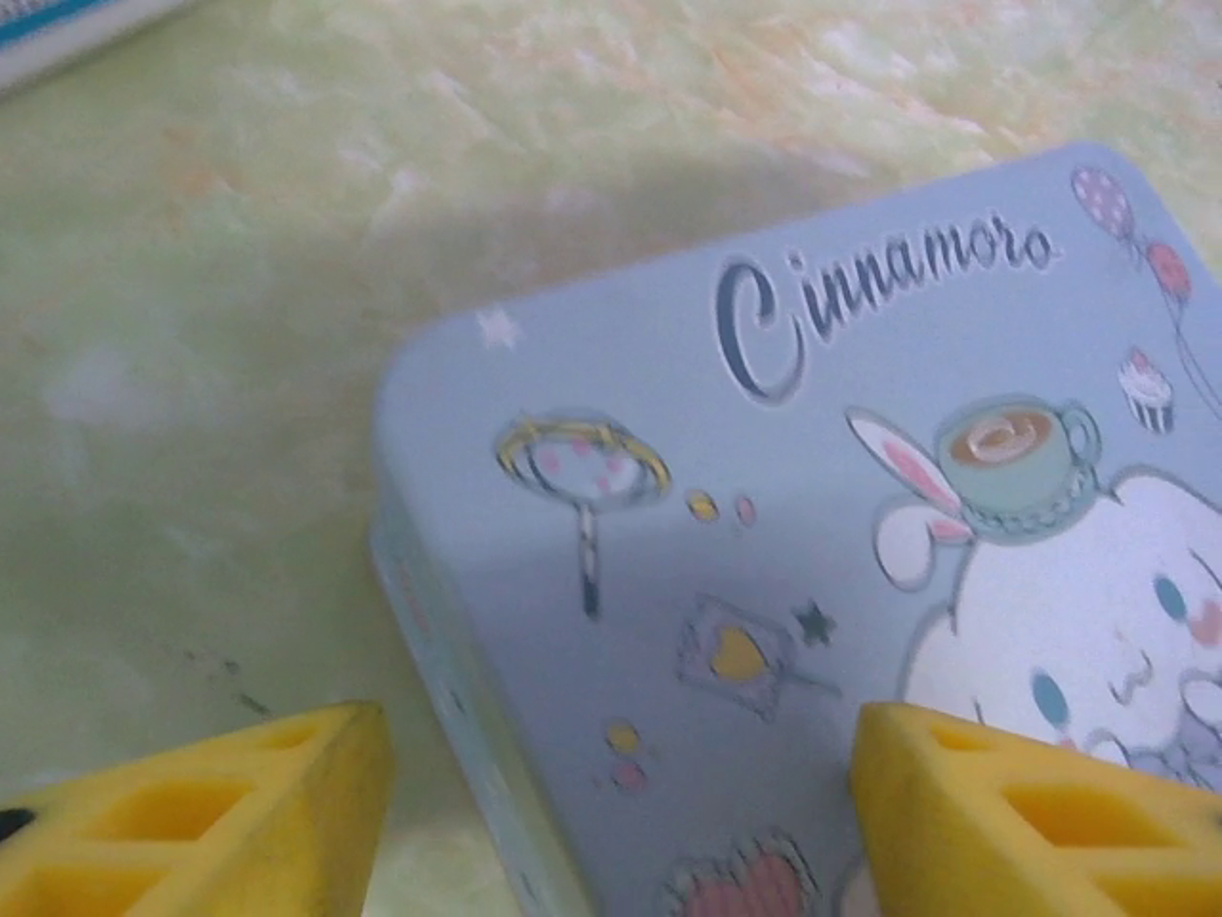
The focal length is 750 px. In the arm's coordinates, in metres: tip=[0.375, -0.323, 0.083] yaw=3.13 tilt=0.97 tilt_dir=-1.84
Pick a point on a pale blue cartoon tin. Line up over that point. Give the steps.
Pale blue cartoon tin: pixel (732, 491)
Spot straight below the gripper: (619, 692)
Error right in the image ~ 0.011 m
Error up in the image ~ 0.024 m
Image right, in the arm's axes = (cos(yaw), sin(yaw)) = (cos(3.13), sin(3.13)) = (-1.000, 0.012)
Image up, in the arm's axes = (-sin(yaw), cos(yaw)) = (-0.012, -1.000)
Move = error right * image right + error up * image up = 0.011 * (-1.000, 0.012) + 0.024 * (-0.012, -1.000) = (-0.011, -0.024) m
New position = tip + move = (0.375, -0.323) + (-0.011, -0.024) = (0.364, -0.347) m
Length of the move = sqrt((-0.011)**2 + (-0.024)**2) = 0.026 m
Lined up before moving (within 0.02 m)? 0.026 >= 0.02, so no
